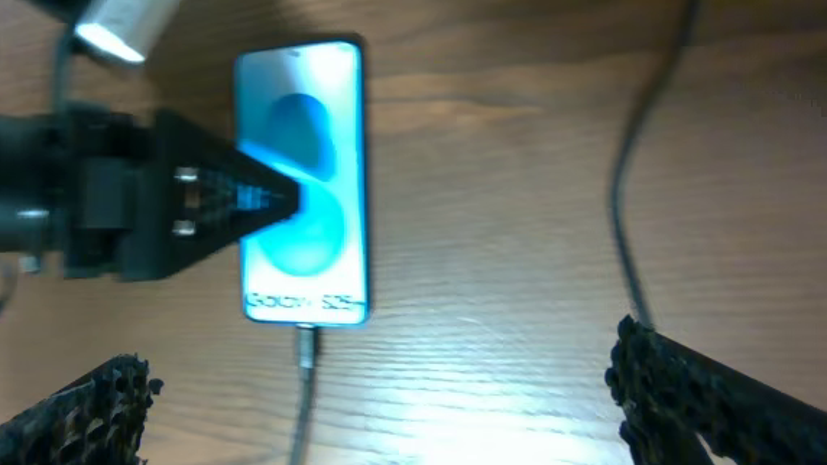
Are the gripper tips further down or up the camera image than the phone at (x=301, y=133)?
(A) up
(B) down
B
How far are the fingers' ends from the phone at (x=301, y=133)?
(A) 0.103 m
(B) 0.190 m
B
